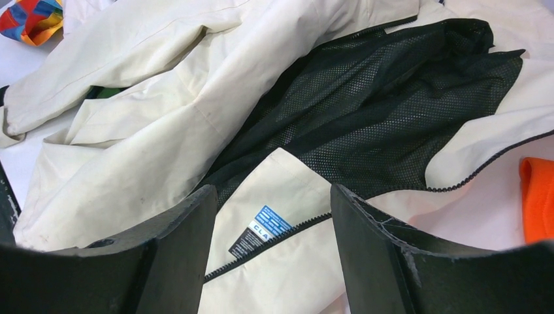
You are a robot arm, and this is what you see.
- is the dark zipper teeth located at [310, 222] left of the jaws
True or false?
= false
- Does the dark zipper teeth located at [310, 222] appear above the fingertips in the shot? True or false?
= false
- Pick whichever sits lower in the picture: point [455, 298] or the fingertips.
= point [455, 298]
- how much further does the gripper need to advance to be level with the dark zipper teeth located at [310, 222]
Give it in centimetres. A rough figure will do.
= 4
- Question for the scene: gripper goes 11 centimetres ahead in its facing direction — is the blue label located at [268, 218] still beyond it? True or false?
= false
